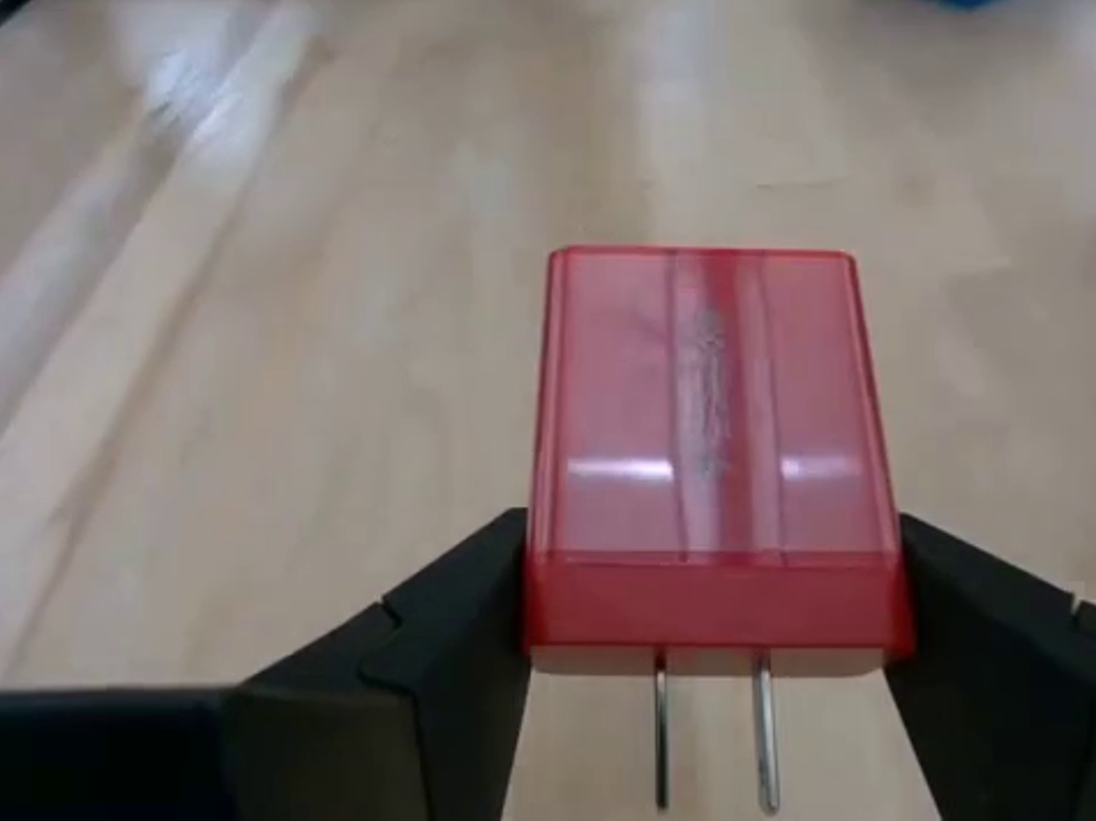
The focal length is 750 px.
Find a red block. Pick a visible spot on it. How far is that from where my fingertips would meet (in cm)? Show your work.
Where the fingertips would meet: at (698, 538), depth ~ 10.9 cm
Red block: at (711, 547), depth ~ 8.5 cm
Forward = object depth - fingertip depth = 8.5 - 10.9 = -2.4 cm
Right of the fingertips ~ -0.1 cm
Down from the fingertips ~ -0.3 cm
Total distance = sqrt(forward**2 + right**2 + down**2) = sqrt((-2.4)**2 + (-0.1)**2 + (-0.3)**2) = 2.4 cm
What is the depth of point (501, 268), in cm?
31.0
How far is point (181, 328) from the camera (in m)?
0.299
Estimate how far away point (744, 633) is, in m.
0.082
